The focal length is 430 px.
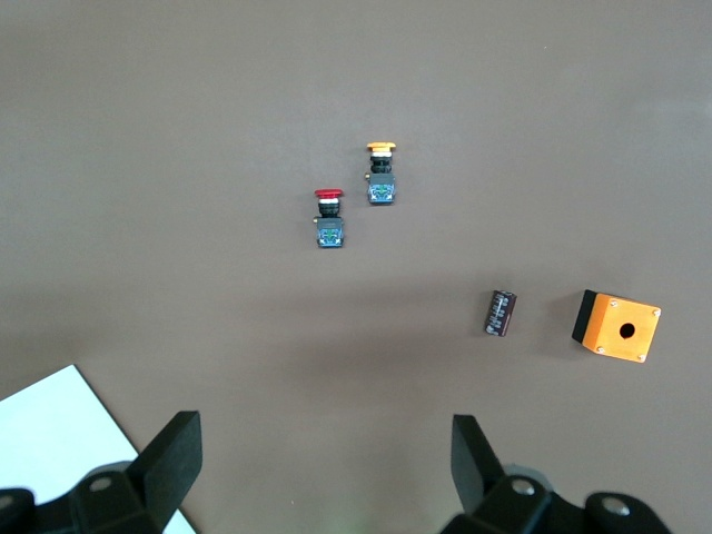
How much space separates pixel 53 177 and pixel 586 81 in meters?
0.754

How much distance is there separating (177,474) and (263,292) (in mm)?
505

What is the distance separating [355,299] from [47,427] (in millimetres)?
435

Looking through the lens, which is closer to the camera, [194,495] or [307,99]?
[307,99]

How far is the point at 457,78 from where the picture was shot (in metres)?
0.583

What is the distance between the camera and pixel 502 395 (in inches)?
25.64

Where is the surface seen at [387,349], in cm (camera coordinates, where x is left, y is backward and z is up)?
(-4.3, -64.1, -12.1)

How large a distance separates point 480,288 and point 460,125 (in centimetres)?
23.3

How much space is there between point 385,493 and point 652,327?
0.459 m

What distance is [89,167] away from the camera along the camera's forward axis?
602 millimetres

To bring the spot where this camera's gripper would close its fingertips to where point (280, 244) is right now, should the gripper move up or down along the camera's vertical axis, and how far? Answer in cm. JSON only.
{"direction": "up", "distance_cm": 9.5}

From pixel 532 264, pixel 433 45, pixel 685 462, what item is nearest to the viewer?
pixel 433 45

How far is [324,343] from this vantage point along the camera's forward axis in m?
0.640

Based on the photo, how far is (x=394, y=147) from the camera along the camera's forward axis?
1.957 feet

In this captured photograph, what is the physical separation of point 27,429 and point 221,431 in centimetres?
24.5

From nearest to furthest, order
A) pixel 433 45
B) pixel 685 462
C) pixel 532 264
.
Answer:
pixel 433 45
pixel 532 264
pixel 685 462

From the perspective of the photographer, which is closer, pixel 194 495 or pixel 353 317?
pixel 353 317

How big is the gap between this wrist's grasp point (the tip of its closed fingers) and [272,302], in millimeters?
481

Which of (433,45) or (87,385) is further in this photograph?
(87,385)

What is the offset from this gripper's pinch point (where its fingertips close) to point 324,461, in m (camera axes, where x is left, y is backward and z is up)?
(0.043, -0.505, -0.240)

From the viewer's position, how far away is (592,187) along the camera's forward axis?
604mm

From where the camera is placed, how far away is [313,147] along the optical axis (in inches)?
23.52

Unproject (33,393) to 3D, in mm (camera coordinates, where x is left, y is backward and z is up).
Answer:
(424, -556, -162)

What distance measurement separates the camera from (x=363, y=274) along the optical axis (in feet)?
2.048

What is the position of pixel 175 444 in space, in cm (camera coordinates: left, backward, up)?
(5.5, -12.8, -5.3)

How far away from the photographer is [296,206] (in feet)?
1.999

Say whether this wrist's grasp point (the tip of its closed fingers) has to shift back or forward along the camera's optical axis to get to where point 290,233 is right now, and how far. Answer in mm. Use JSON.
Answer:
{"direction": "forward", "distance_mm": 451}
